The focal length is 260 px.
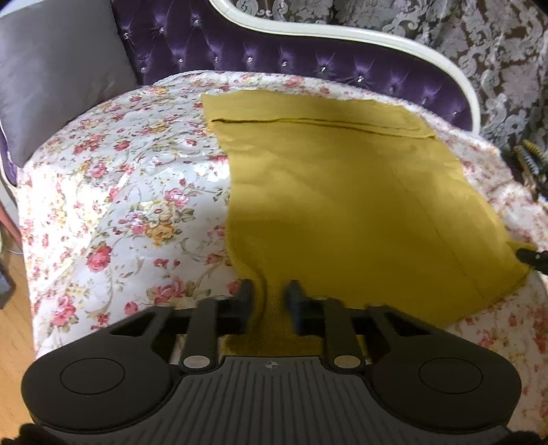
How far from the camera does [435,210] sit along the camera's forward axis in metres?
0.254

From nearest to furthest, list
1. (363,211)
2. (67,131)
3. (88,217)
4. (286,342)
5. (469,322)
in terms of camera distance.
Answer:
1. (286,342)
2. (469,322)
3. (363,211)
4. (88,217)
5. (67,131)

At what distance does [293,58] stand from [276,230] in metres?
0.562

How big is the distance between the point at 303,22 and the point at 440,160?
20.28 inches

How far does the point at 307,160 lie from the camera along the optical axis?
0.291 meters

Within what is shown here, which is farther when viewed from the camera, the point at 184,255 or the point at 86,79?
the point at 86,79

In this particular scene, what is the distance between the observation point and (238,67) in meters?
0.588

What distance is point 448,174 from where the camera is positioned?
31.7cm

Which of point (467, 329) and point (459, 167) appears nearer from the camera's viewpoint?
point (467, 329)

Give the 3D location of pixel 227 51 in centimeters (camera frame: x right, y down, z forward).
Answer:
(-11.5, -47.4, 56.0)

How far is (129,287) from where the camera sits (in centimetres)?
15.8

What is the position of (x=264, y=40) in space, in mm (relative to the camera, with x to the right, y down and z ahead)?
(-17, -496, 542)

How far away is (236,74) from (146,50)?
0.961ft

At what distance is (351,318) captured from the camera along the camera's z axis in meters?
0.088

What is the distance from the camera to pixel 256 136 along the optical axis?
0.323 metres

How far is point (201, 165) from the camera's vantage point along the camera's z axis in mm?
263

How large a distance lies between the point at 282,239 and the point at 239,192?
0.068 m

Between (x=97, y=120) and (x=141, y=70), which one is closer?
(x=97, y=120)

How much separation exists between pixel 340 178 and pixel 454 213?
0.153 metres

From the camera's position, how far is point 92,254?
0.169 metres

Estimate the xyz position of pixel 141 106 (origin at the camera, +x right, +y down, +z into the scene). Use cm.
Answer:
(-25.1, -23.5, 40.7)

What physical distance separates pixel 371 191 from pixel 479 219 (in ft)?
0.550

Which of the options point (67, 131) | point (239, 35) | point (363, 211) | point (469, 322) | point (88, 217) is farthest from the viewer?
point (239, 35)
